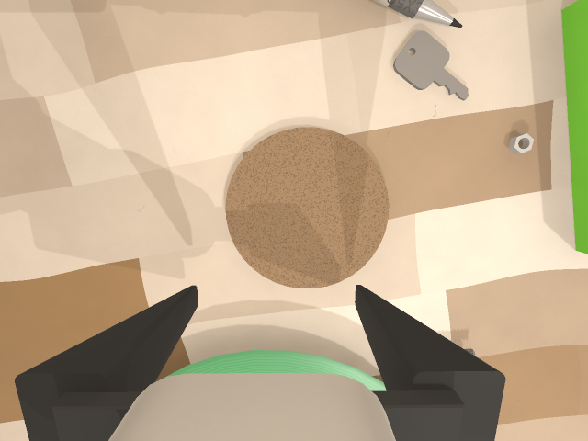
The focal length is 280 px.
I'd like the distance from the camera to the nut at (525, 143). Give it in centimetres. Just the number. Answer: 16.0
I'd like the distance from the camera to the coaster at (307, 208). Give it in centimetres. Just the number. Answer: 16.8
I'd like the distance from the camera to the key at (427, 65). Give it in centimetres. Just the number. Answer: 15.4
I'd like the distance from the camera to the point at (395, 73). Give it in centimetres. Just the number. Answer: 15.7
